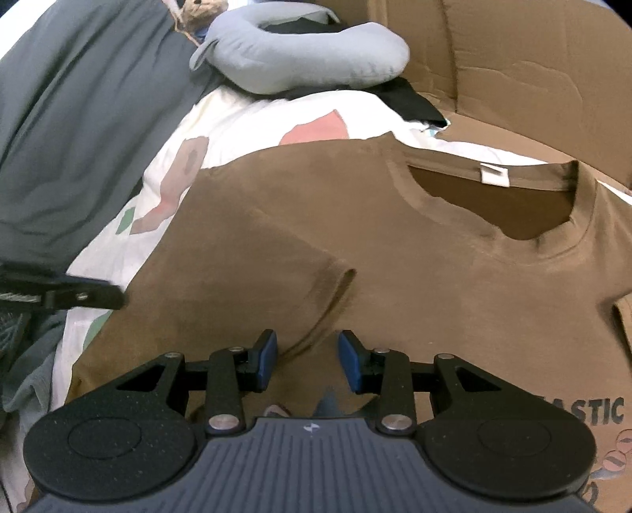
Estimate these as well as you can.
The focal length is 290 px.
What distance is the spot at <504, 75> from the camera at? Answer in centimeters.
26.9 cm.

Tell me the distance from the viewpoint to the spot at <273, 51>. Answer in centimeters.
Maybe 27.2 cm.

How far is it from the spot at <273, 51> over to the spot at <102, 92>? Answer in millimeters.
Roughly 253 mm.

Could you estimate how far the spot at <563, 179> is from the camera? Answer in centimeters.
It's about 18.3 cm away.

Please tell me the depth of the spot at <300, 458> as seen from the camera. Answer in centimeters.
Somewhere near 4.5 cm.

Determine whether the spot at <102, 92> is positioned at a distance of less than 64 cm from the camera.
Yep.

